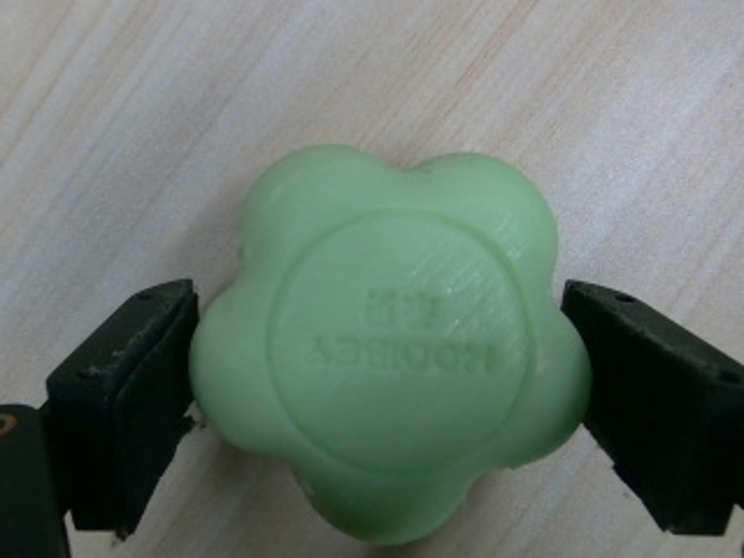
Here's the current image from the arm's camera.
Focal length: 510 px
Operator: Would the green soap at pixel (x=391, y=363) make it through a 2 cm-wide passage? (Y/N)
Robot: N
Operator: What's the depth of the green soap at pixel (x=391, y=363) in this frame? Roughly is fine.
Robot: About 3 in from the camera.
